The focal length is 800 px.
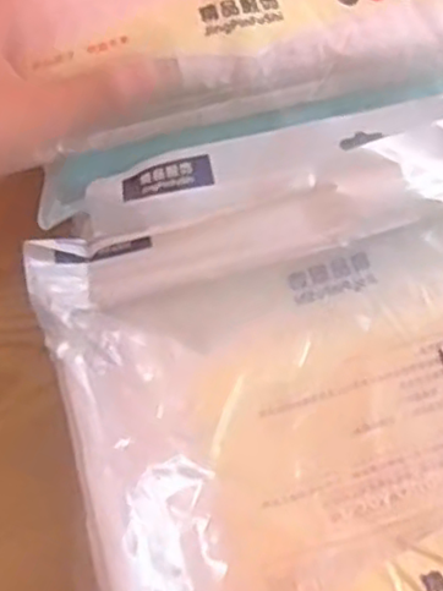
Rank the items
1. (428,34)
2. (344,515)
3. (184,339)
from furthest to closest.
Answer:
1. (428,34)
2. (184,339)
3. (344,515)

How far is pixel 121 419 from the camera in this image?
1.180 ft

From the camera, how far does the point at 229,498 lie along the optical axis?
0.355m

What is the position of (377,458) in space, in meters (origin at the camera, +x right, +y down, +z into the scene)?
(0.071, 0.074, 0.371)

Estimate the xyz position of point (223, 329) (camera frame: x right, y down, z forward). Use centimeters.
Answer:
(0.1, 1.6, 39.7)

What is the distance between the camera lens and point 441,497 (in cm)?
35.9

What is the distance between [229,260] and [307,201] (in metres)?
0.049

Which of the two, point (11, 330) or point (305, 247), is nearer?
point (305, 247)

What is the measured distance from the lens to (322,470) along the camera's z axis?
367 mm

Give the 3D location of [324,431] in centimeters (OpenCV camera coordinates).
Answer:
(4.8, 6.3, 37.8)

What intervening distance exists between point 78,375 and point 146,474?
0.054m

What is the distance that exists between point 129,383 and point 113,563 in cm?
7.9

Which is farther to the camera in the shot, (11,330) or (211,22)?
(11,330)

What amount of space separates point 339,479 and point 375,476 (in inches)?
0.64

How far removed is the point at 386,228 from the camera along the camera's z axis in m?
0.400

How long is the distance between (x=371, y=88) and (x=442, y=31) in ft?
0.170

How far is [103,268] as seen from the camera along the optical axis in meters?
0.394

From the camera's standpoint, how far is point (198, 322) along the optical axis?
1.302ft

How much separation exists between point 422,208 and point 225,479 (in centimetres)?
16.6

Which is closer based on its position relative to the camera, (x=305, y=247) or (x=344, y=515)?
(x=344, y=515)

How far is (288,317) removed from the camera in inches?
15.85

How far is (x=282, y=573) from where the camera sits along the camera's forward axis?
339mm

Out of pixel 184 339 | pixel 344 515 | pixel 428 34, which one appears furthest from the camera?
pixel 428 34
